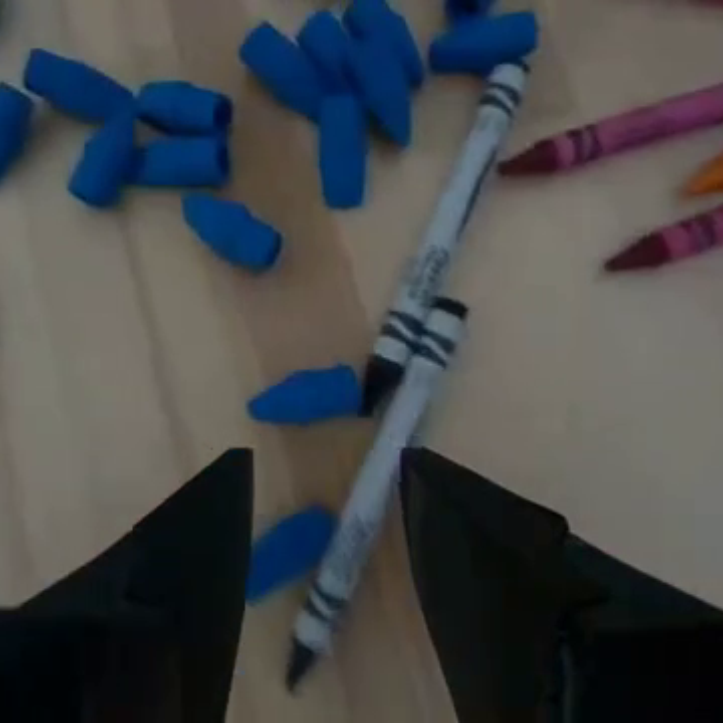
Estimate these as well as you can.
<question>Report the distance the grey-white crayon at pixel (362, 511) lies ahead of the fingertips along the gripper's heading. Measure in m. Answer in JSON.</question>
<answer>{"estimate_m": 0.027}</answer>
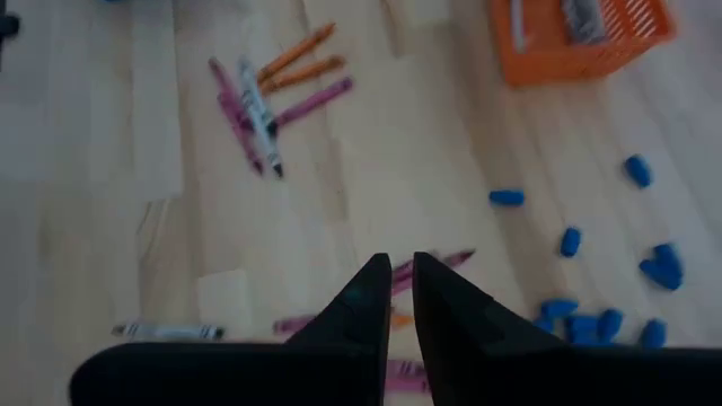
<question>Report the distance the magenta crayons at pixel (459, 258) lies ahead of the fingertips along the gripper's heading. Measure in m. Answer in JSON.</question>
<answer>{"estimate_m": 0.152}</answer>
